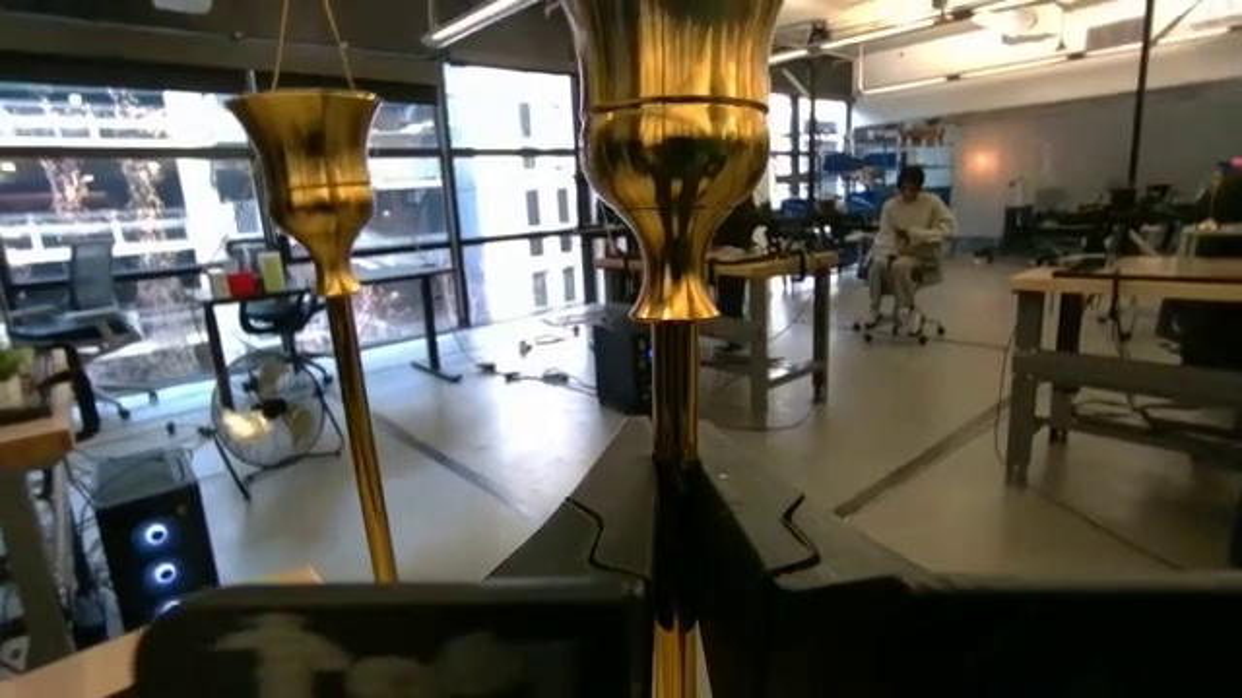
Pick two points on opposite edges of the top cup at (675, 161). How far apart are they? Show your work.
Actual size ≈ 2.5 cm
Edge pixels: (581, 161), (767, 161)
Size in the image = 767 − 581 = 186 px
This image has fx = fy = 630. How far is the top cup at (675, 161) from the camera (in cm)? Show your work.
Depth = focal length × actual size ÷ size in the image = 630 × 2.5 ÷ 186 = 8.5 cm
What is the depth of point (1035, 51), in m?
4.784
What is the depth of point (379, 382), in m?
4.399
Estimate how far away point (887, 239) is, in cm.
453.6
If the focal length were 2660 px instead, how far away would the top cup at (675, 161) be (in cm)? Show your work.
Depth = focal length × actual size ÷ size in the image = 2660 × 2.5 ÷ 186 = 35.8 cm
